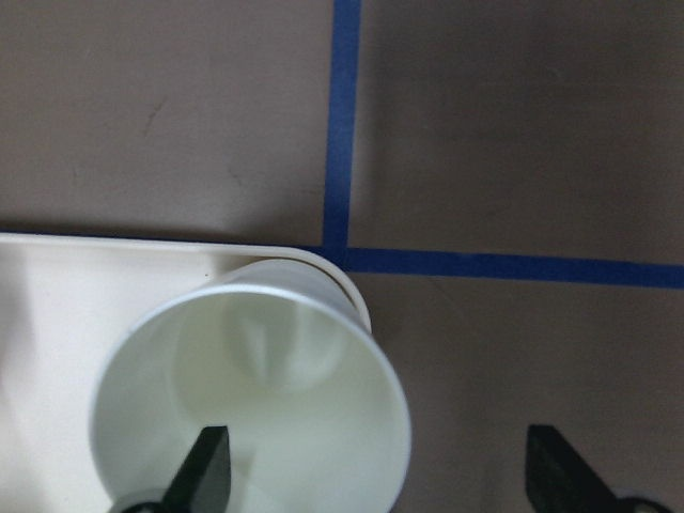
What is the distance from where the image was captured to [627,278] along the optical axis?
0.202 metres

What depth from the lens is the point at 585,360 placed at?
208mm

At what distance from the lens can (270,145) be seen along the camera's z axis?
0.187 metres

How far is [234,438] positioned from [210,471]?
0.053 metres

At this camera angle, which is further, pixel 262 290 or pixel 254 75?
pixel 254 75

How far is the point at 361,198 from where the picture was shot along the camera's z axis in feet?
0.629

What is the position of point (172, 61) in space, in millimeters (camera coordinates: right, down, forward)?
(-62, -72, 180)

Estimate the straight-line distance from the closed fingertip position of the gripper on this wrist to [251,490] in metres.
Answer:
0.044

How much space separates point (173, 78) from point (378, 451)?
0.478ft

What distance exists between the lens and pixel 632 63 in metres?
0.185

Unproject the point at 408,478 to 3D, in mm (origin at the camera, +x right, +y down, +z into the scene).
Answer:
(28, 97, 218)

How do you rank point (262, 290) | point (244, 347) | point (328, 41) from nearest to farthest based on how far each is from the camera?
point (262, 290) < point (328, 41) < point (244, 347)

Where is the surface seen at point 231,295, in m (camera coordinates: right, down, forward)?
(-0.044, 0.014, 0.195)

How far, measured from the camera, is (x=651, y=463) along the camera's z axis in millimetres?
219

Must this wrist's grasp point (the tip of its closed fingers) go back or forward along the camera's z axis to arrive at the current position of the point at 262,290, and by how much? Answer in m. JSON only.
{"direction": "back", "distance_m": 0.030}

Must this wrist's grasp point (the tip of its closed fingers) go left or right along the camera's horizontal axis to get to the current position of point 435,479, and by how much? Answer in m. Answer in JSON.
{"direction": "right", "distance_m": 0.027}

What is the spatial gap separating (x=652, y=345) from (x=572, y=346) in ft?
0.113

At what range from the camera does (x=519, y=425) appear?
8.41 inches

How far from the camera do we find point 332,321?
197mm

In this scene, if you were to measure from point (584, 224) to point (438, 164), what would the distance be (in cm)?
6.3

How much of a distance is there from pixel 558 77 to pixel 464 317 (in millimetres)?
99

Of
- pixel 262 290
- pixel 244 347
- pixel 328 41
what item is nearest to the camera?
pixel 262 290

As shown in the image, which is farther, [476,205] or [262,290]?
[476,205]

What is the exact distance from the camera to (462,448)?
215 mm

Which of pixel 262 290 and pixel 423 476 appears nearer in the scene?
pixel 262 290

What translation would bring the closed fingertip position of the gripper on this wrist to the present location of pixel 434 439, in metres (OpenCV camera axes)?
(0.026, 0.021, 0.053)

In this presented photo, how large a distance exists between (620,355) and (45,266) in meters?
0.235
